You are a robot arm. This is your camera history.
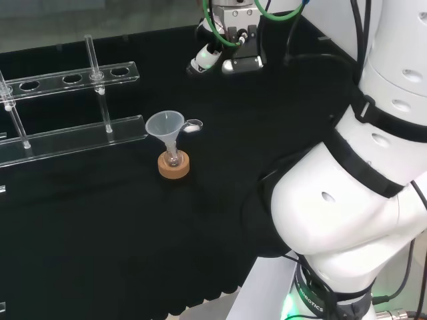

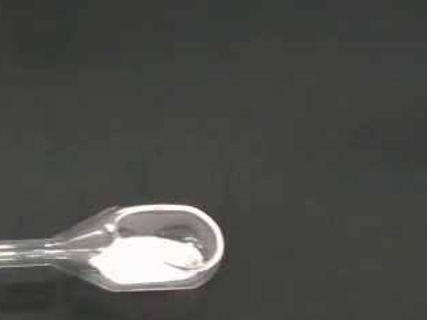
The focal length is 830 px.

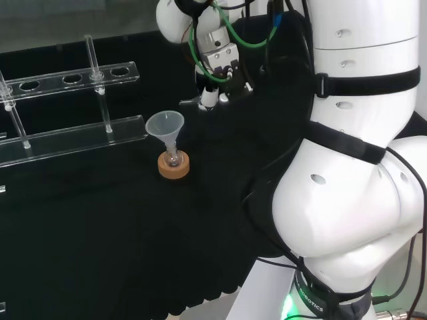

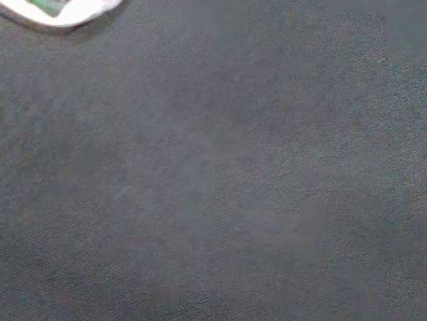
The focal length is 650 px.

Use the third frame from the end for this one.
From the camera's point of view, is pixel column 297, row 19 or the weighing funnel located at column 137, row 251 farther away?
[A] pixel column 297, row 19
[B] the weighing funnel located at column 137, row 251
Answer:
[A] pixel column 297, row 19
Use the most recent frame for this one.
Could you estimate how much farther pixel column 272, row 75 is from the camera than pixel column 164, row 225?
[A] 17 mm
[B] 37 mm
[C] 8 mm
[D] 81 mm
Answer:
[B] 37 mm
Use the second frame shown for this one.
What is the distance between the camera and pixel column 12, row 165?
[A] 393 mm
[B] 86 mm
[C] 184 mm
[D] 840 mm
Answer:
[A] 393 mm
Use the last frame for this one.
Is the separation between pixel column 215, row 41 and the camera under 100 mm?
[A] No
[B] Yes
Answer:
[A] No
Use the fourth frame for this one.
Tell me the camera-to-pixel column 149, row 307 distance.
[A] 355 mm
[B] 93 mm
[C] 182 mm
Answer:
[C] 182 mm
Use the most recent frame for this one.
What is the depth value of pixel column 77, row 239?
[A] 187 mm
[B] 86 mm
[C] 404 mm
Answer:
[A] 187 mm
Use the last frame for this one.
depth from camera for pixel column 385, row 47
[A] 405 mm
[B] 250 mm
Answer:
[B] 250 mm
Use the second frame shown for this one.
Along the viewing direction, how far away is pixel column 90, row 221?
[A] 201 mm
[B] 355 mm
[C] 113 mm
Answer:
[B] 355 mm
